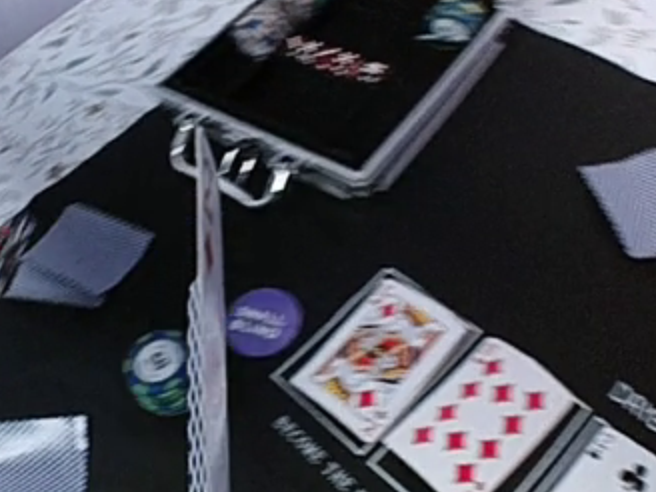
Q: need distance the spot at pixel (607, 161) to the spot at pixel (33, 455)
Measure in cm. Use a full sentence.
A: The direct distance between the spot at pixel (607, 161) and the spot at pixel (33, 455) works out to 40.8 centimetres.
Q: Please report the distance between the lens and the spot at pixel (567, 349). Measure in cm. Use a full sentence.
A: In camera coordinates, the spot at pixel (567, 349) has a depth of 35.8 centimetres.
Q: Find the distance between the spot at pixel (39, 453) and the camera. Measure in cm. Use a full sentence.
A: From the viewpoint of this photo, the spot at pixel (39, 453) is 36.9 centimetres away.
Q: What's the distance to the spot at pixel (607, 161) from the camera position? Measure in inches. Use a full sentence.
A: The camera sees the spot at pixel (607, 161) at a depth of 16.9 inches.
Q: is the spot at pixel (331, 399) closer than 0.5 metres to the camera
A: yes
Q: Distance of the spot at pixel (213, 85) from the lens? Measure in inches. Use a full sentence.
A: The distance between the lens and the spot at pixel (213, 85) is 20.7 inches.
